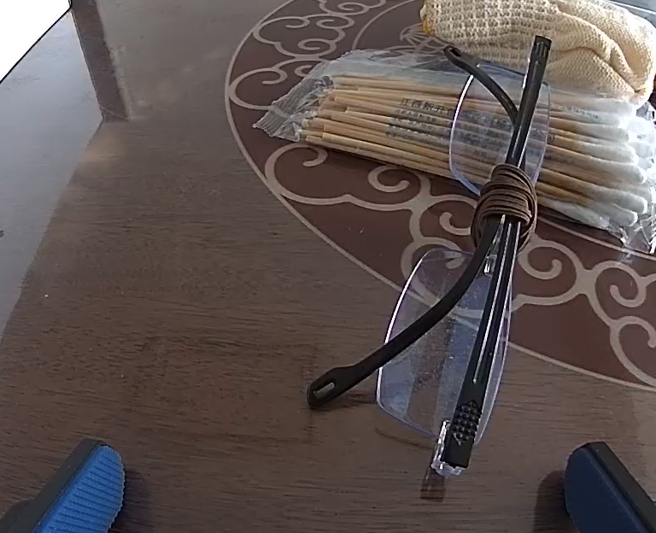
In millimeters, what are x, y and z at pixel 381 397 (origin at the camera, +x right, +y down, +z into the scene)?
(13, 31, 123)

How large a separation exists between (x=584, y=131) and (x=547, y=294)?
59 mm

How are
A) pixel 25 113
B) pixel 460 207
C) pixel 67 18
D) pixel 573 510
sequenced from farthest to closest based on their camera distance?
pixel 67 18 → pixel 25 113 → pixel 460 207 → pixel 573 510

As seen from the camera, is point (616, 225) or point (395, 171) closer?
point (616, 225)

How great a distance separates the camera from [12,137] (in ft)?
0.667

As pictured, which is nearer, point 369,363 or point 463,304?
point 369,363

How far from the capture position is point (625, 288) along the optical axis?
142mm

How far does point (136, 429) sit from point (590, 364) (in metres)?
0.118

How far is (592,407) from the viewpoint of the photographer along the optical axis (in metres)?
0.118

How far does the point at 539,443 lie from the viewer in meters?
0.113

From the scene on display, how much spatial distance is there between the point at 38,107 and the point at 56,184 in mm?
71

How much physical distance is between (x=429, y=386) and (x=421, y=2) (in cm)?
23.8

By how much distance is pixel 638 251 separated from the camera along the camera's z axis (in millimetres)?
152

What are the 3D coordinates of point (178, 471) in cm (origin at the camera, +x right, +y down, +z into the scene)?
(-3.5, 4.7, 11.2)

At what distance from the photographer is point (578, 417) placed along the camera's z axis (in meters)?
0.117

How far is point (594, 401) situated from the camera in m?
0.119

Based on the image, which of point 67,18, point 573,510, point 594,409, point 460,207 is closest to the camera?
point 573,510

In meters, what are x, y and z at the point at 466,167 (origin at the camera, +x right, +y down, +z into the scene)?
(0.042, -0.030, 0.153)

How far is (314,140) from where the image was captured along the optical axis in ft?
0.597

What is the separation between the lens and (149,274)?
0.149 m

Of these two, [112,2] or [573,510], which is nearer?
[573,510]

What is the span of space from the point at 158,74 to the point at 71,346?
0.478ft

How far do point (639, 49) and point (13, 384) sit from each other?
0.239 metres
